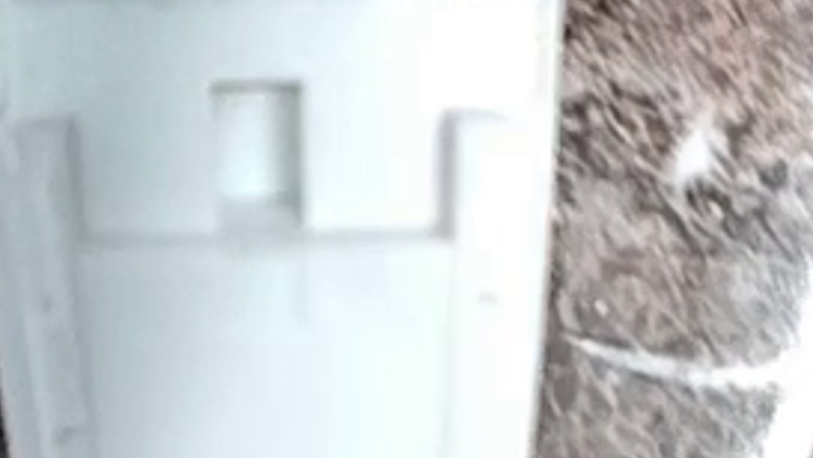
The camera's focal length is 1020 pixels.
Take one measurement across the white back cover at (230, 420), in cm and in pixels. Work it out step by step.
Physical span ≈ 2.8 cm
Edges: (7, 422), (534, 418)
Span in pixels = √((534 − 7)² + (422 − 418)²) = 527 px
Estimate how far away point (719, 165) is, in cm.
16.4
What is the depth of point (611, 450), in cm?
16.6
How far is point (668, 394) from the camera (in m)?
0.165
